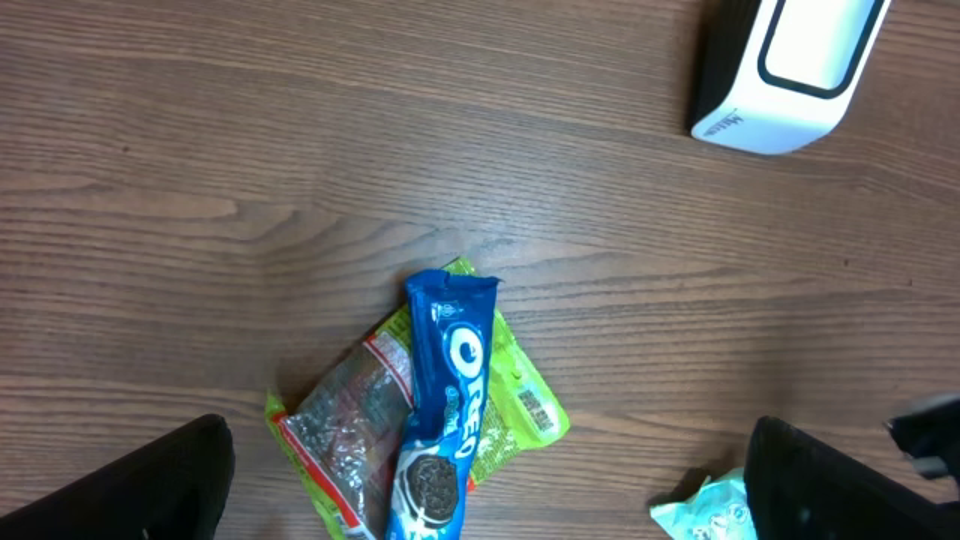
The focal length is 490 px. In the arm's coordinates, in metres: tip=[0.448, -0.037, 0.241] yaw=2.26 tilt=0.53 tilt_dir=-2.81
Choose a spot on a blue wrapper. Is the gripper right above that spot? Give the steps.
Blue wrapper: pixel (452, 299)
Spot straight below the gripper: (413, 339)
Offset right in the image: about 0.022 m
Offset up in the image: about 0.025 m
Image right, in the arm's axes = (cos(yaw), sin(yaw)) = (cos(2.26), sin(2.26)) = (-0.636, 0.772)
Image up, in the arm's axes = (-sin(yaw), cos(yaw)) = (-0.772, -0.636)
Move = offset right * image right + offset up * image up = 0.022 * (-0.636, 0.772) + 0.025 * (-0.772, -0.636) = (-0.033, 0.001) m
Goal = tip + move = (0.448, -0.037) + (-0.033, 0.001) = (0.415, -0.036) m
Distance to move = sqrt((-0.033)^2 + 0.001^2) = 0.033 m
Lined up (within 0.02 m)? 0.033 >= 0.02, so no
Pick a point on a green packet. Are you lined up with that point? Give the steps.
Green packet: pixel (338, 437)
Spot straight below the gripper: (413, 339)
Offset right in the image: about -0.043 m
Offset up in the image: about -0.060 m
Image right, in the arm's axes = (cos(yaw), sin(yaw)) = (cos(2.26), sin(2.26)) = (-0.636, 0.772)
Image up, in the arm's axes = (-sin(yaw), cos(yaw)) = (-0.772, -0.636)
Move = offset right * image right + offset up * image up = -0.043 * (-0.636, 0.772) + (-0.060) * (-0.772, -0.636) = (0.074, 0.005) m
Goal = tip + move = (0.448, -0.037) + (0.074, 0.005) = (0.522, -0.032) m
Distance to move = sqrt(0.074^2 + 0.005^2) = 0.074 m
Lined up (within 0.02 m)? 0.074 >= 0.02, so no
